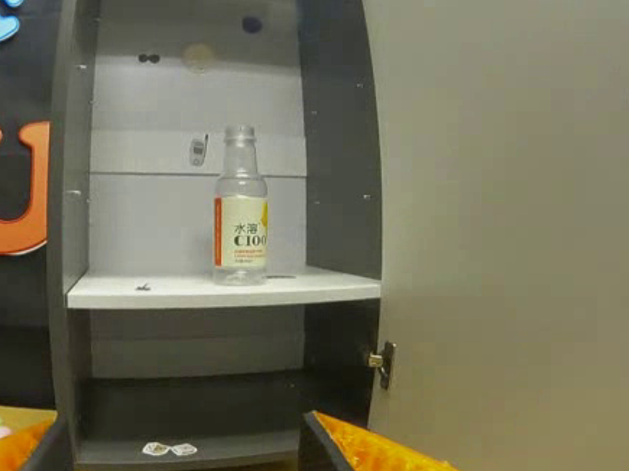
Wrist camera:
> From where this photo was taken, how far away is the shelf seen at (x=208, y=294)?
Somewhere near 41.5 centimetres.
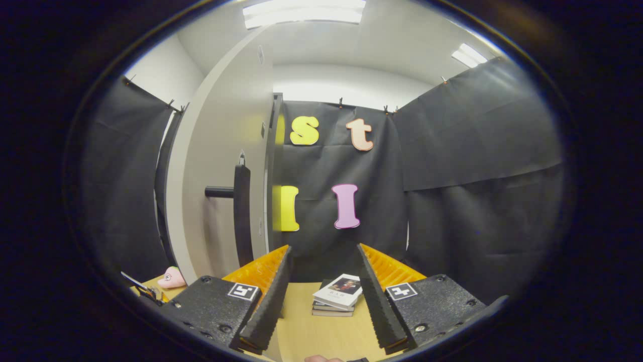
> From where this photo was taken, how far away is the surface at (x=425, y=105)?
Somewhere near 72.1 centimetres.
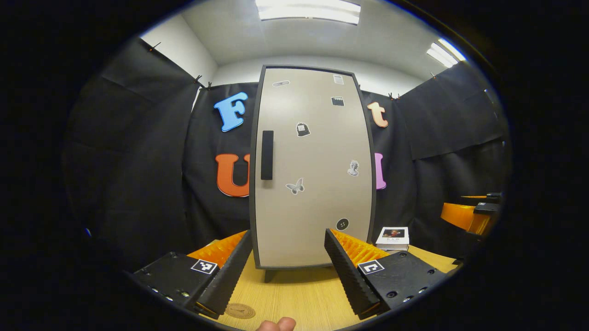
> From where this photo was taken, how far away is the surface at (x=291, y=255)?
Somewhere near 36.9 centimetres.
